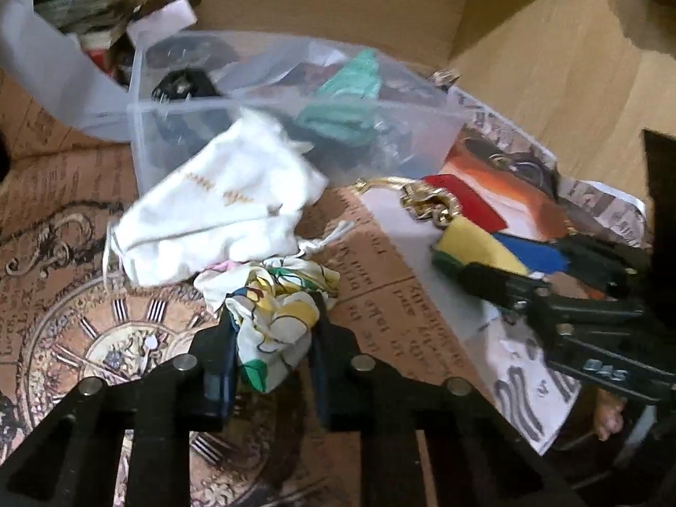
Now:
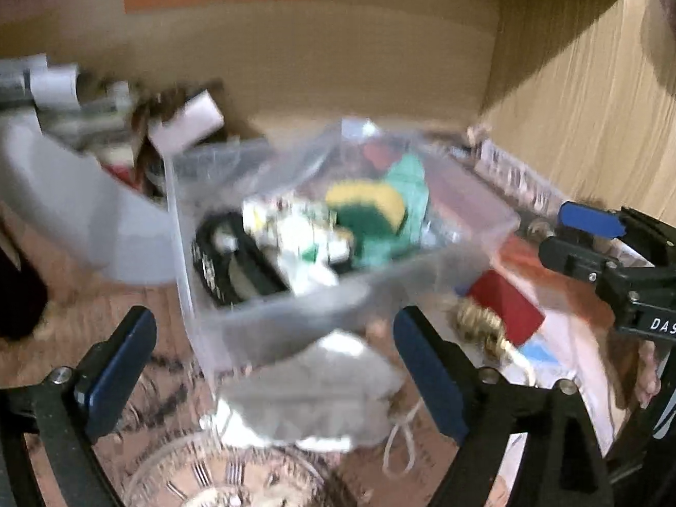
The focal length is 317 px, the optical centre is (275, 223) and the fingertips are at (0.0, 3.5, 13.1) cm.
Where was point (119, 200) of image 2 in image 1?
[91, 75]
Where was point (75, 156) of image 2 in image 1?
[60, 34]
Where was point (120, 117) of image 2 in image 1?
[104, 4]
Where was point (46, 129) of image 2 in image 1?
[38, 11]
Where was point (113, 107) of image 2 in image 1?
out of view
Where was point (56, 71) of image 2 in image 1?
out of view
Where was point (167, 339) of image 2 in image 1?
[113, 188]
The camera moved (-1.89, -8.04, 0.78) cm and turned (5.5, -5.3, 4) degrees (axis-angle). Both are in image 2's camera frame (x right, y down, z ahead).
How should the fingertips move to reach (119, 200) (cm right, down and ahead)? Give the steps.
In image 1: (91, 75)
Lens distortion: too large to triangulate
Depth by eye ≈ 26.2 cm
Right of the camera ≈ -14.2 cm
Down from the camera ≈ -2.1 cm
Offset = (right, down, depth) − fingertips = (-14.2, -2.1, 26.2) − (0.0, 3.5, 13.1) = (-14.2, -5.6, 13.1) cm
Between the fingers? no
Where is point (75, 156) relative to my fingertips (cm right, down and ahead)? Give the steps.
In image 1: (60, 34)
Lens distortion: too large to triangulate
Depth by eye ≈ 22.0 cm
Right of the camera ≈ -16.6 cm
Down from the camera ≈ -5.5 cm
Offset = (right, down, depth) − fingertips = (-16.6, -5.5, 22.0) − (0.0, 3.5, 13.1) = (-16.6, -9.0, 8.9) cm
Between the fingers? no
